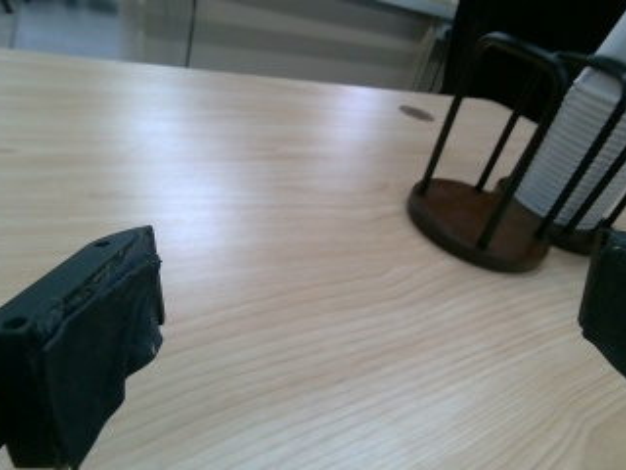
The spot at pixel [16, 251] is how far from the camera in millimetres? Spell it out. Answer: one hundred ninety-seven millimetres
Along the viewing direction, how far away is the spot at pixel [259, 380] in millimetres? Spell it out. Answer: one hundred seventy millimetres
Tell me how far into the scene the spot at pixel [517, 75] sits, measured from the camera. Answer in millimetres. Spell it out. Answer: one thousand five hundred three millimetres
